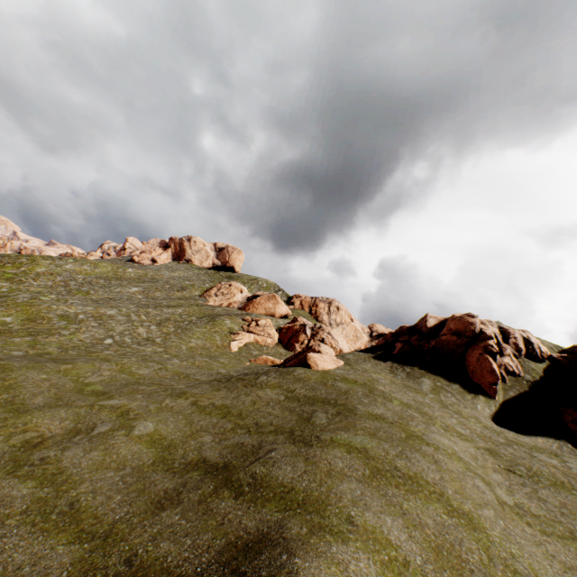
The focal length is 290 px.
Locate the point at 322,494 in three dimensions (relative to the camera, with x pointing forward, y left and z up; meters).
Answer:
(7.56, -0.89, -5.40)

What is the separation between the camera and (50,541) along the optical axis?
20.7ft

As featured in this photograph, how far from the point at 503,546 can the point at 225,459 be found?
7.88m

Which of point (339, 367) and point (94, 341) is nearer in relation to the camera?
point (339, 367)

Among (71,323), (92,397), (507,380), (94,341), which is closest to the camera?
(92,397)

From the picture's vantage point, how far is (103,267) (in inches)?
2611

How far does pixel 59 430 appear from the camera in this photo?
11.1m

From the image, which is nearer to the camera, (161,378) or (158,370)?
(161,378)

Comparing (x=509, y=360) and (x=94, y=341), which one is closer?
(x=509, y=360)

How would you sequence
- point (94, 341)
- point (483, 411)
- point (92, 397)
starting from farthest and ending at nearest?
point (94, 341) > point (483, 411) > point (92, 397)

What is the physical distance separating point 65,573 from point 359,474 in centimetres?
706

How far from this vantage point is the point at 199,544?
19.8 feet

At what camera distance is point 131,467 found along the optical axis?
9.34 metres

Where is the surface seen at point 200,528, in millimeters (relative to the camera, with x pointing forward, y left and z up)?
(6516, 1985, -5426)

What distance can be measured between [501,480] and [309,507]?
8.25 meters

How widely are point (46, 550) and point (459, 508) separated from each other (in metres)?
10.0

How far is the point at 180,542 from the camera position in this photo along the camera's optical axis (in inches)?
243

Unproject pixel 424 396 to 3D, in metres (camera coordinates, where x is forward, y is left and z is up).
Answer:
(17.06, -8.02, -6.37)

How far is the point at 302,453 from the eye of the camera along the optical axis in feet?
31.6

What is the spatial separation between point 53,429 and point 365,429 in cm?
1213

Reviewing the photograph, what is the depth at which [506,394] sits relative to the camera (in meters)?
18.4

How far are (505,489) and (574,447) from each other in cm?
885

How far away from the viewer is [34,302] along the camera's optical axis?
38969 millimetres
